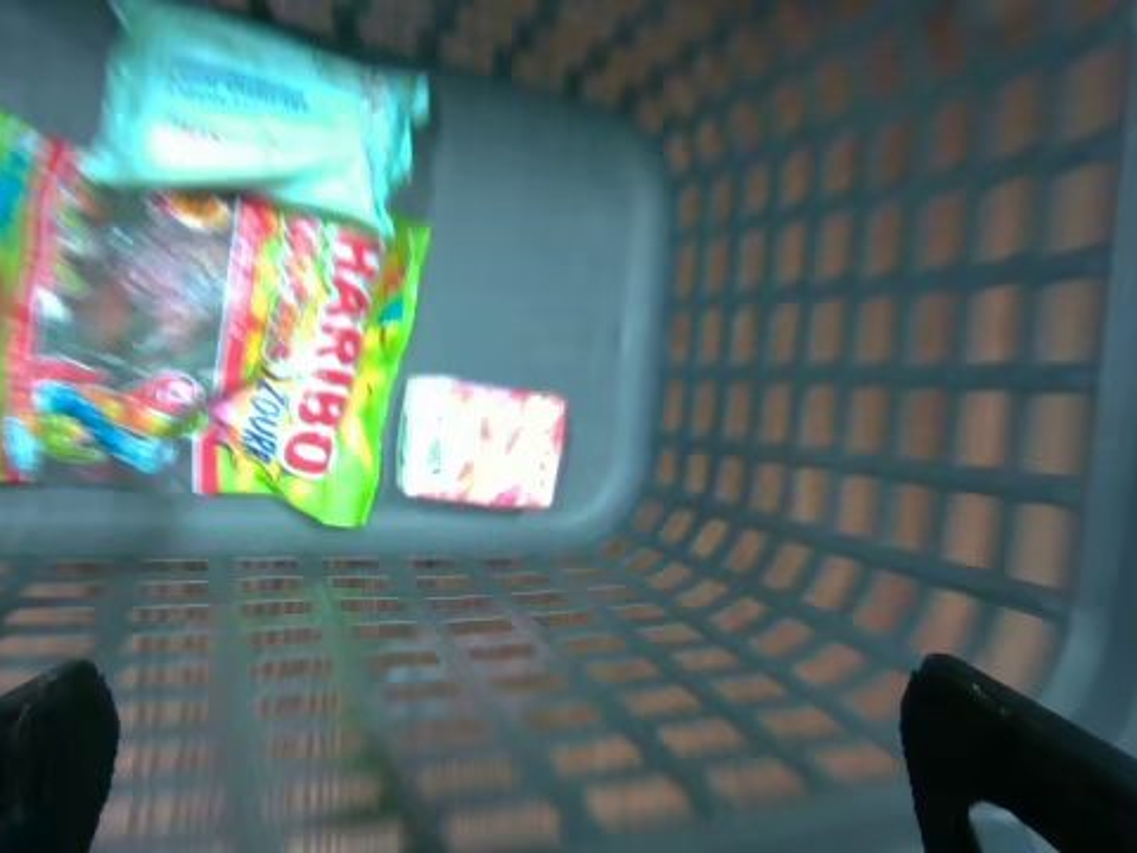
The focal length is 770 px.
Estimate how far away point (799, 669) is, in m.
0.27
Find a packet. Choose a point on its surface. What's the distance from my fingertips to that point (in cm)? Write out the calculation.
Where the fingertips would meet: at (505, 699), depth ≈ 9.5 cm
Packet: at (240, 110), depth ≈ 29.5 cm
Forward = object depth − fingertip depth = 29.5 − 9.5 = 20.0 cm
Right of the fingertips ≈ -10.4 cm
Down from the fingertips ≈ -15.6 cm
Total distance = √(forward² + right² + down²) = √(20.0² + (-10.4)² + (-15.6)²) = 27.4 cm
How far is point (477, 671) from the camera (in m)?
0.25
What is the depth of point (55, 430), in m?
0.29
